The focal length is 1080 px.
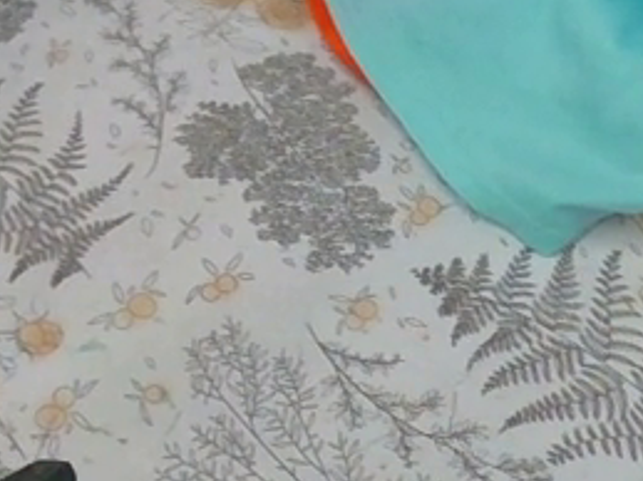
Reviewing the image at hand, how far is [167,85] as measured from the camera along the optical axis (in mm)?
532

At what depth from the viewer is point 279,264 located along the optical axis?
468 mm

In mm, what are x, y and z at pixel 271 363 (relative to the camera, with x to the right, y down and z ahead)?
(-20, 51, 440)

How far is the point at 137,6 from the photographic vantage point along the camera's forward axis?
565 millimetres

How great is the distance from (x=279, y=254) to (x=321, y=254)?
1.8cm

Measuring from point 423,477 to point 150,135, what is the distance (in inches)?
8.37

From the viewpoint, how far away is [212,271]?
0.468 meters

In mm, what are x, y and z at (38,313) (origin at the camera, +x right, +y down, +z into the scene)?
(-119, 32, 462)

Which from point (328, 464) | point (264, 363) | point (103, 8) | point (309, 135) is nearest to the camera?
point (328, 464)

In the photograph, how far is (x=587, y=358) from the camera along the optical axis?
432 millimetres

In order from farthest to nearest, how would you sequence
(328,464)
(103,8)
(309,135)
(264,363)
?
(103,8) > (309,135) > (264,363) > (328,464)

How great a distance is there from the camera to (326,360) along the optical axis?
439 millimetres

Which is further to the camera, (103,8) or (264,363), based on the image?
(103,8)

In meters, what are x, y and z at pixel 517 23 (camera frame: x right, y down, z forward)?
(0.085, -0.093, 0.471)

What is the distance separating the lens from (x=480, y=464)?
1.338 ft

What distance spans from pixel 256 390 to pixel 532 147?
15.3 centimetres

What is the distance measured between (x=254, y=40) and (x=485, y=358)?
20.8 cm

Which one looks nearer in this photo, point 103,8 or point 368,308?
point 368,308

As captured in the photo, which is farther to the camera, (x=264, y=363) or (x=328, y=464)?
(x=264, y=363)

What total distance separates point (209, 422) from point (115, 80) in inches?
7.58

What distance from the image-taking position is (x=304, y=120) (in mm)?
514

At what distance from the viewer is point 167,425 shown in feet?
1.401

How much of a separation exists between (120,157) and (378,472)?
0.197 m
